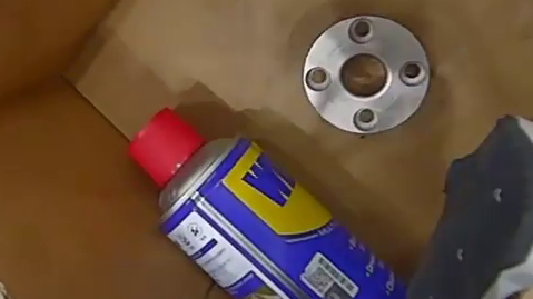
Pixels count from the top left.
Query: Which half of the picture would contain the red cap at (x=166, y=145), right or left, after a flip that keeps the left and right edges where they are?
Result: left
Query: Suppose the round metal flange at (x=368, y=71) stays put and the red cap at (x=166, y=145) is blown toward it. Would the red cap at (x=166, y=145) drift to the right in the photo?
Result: yes
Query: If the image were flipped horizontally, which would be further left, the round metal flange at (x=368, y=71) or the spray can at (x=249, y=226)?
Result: the round metal flange
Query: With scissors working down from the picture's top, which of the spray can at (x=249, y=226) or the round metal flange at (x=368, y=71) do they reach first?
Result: the round metal flange
